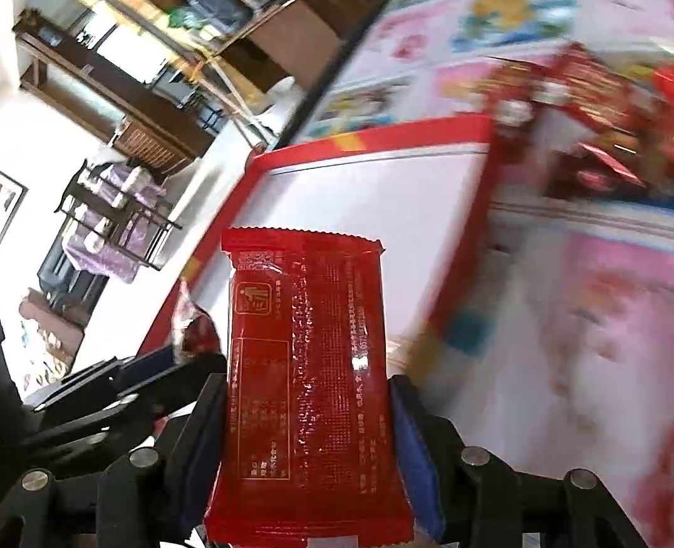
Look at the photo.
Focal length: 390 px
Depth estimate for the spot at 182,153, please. 3.52 m
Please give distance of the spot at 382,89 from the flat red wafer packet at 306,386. 0.31 m
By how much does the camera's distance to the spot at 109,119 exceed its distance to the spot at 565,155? 3.72 m
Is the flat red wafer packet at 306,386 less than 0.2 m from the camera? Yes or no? yes
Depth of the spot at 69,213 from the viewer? 2.32 m
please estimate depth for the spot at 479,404 0.15 m
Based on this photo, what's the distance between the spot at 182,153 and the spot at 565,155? 3.91 m
